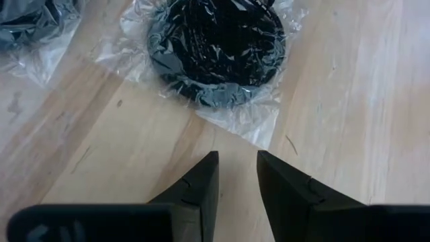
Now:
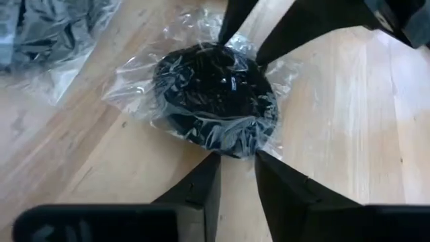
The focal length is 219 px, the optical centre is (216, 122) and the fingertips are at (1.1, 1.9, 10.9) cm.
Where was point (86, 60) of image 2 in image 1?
[73, 35]
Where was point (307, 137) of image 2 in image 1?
[320, 110]
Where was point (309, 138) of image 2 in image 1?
[322, 111]
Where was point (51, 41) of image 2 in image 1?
[34, 17]
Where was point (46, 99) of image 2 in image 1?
[35, 80]
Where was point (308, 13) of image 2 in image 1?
out of view
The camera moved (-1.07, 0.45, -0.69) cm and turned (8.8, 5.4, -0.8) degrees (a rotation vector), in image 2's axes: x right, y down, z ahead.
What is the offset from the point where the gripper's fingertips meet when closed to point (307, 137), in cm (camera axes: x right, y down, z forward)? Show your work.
Same point in image 1: (320, 110)
Lens distortion: small
Without the rotation = (320, 110) rotated by (-8.8, -5.4, 0.8) degrees = (296, 145)
Shift in x = 296 - 307 = -11 px
Pixels from centre = 296 - 216 = 80 px
Depth = (focal length * move right - pixels from centre * move ahead) / shift = (219 * (-1.07) - 80 * (-0.69)) / (-11) = (-234.33 - (-55.2)) / (-11) = -179.13 / (-11) = 16.3 cm
Right of the camera = (x - centre x) * depth / focal length = (307 - 216) * 16.3 / 219 = 6.8 cm
Down from the camera = (y - centre y) * depth / focal length = (137 - 122) * 16.3 / 219 = 1.1 cm
From the fingertips = (right, down, depth) - fingertips = (6.8, 1.1, 16.3) - (1.1, 1.9, 10.9) = (5.7, -0.8, 5.4) cm
Between the fingers? no
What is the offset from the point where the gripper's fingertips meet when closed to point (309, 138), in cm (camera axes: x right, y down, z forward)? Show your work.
Same point in image 1: (322, 111)
Lens distortion: small
Without the rotation = (322, 111) rotated by (-8.8, -5.4, 0.8) degrees = (298, 146)
Shift in x = 298 - 309 = -11 px
Pixels from centre = 298 - 216 = 82 px
Depth = (focal length * move right - pixels from centre * move ahead) / shift = (219 * (-1.07) - 82 * (-0.69)) / (-11) = (-234.33 - (-56.58)) / (-11) = -177.75 / (-11) = 16.2 cm
Right of the camera = (x - centre x) * depth / focal length = (309 - 216) * 16.2 / 219 = 6.9 cm
Down from the camera = (y - centre y) * depth / focal length = (138 - 122) * 16.2 / 219 = 1.2 cm
From the fingertips = (right, down, depth) - fingertips = (6.9, 1.2, 16.2) - (1.1, 1.9, 10.9) = (5.8, -0.7, 5.3) cm
Between the fingers? no
